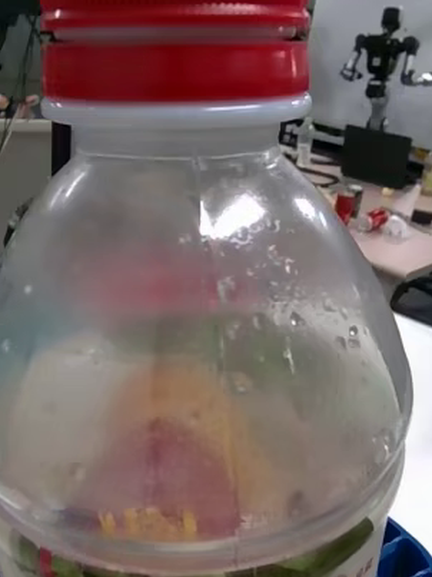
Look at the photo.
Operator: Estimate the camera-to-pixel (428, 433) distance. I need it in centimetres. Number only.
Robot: 70
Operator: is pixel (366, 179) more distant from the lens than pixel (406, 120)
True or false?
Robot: False.
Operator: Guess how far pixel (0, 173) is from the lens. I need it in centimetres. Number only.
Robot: 183
